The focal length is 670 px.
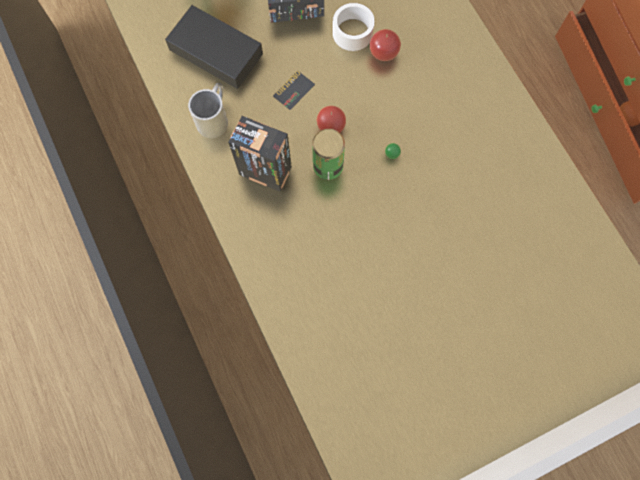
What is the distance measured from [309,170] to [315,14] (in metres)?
0.38

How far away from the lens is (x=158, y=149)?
223.6 cm

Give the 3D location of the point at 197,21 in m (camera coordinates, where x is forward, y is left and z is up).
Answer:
(1.508, 0.274, 0.489)

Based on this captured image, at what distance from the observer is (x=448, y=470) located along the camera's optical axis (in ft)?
4.23

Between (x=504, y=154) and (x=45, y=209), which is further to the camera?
(x=45, y=209)

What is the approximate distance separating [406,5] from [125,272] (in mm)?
883

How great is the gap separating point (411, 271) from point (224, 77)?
0.59 metres

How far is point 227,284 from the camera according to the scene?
210.9 centimetres

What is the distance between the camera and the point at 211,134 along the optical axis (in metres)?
1.46

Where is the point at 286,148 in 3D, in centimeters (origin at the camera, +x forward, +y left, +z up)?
(133.6, 6.6, 18.2)

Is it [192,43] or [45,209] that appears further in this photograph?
[45,209]

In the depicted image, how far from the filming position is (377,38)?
4.854 ft

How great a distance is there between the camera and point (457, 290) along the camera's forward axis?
1.38 meters

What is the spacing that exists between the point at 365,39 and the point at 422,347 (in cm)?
69.1

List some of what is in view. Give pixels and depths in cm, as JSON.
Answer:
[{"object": "box", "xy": [214, 46], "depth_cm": 149.0}]

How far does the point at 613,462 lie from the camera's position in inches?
77.08

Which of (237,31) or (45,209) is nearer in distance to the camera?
(237,31)

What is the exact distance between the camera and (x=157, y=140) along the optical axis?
7.364 feet
